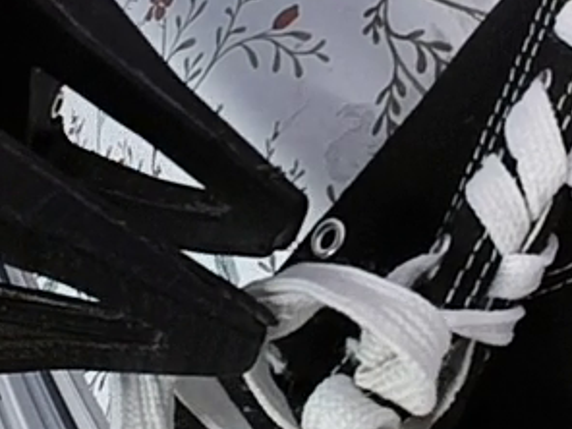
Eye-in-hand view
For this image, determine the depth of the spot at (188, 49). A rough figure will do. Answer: Approximately 10 in.
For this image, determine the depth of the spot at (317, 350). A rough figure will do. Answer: Approximately 5 in.
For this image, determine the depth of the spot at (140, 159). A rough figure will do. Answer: Approximately 10 in.
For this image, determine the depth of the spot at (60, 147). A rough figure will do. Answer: Approximately 6 in.
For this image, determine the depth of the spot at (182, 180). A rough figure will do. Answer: Approximately 9 in.
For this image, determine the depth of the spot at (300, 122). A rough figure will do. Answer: Approximately 8 in.
